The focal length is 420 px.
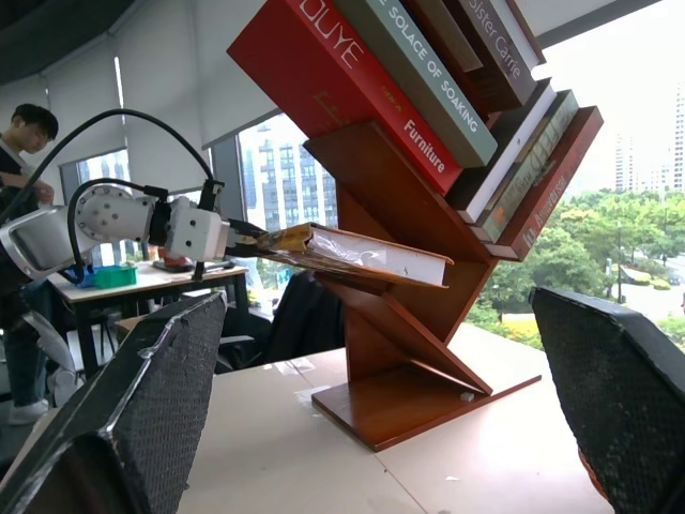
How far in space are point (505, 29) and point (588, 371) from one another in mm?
408

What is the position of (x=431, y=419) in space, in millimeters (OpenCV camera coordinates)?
(112, 191, 494)

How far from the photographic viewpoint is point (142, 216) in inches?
15.48

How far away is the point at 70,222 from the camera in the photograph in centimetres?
38.1

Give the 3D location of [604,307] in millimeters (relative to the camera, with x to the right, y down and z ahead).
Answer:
(50, 9, 77)

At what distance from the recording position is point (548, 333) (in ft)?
0.310

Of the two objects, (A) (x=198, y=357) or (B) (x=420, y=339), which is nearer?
(A) (x=198, y=357)

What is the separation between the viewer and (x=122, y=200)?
0.393 m

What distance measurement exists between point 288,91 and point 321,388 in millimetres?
397

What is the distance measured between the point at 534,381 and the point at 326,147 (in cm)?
41.4

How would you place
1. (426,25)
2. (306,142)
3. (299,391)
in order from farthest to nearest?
(299,391), (306,142), (426,25)

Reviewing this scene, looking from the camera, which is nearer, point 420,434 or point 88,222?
point 88,222

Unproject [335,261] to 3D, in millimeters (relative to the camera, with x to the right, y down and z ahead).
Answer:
(-1, 4, 335)

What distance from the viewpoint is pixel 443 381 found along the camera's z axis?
1.888ft

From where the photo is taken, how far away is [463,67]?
41.0 centimetres

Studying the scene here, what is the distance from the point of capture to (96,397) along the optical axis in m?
0.060

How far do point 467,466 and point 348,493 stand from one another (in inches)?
4.89

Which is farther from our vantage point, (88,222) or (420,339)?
(420,339)

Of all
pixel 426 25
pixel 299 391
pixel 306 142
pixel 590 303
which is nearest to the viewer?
pixel 590 303

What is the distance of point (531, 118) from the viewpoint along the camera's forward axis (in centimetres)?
44.2

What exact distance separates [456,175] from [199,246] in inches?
10.02

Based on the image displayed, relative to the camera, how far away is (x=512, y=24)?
397 millimetres

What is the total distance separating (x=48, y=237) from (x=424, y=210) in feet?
1.206
